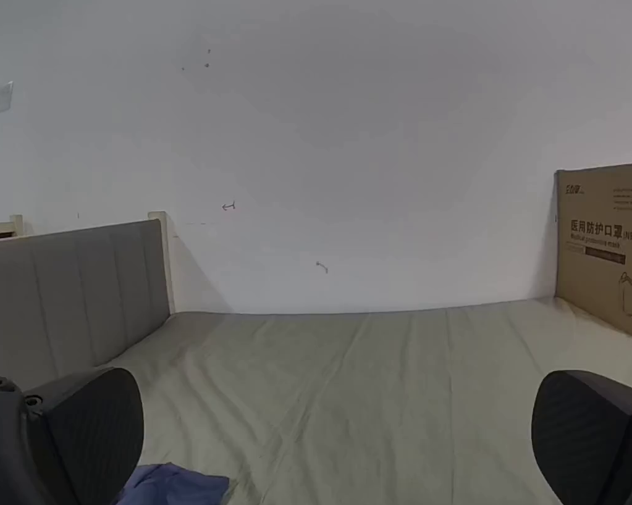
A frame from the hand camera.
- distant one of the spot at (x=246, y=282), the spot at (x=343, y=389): spot at (x=246, y=282)
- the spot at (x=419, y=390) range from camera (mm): 686
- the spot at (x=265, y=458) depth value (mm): 510
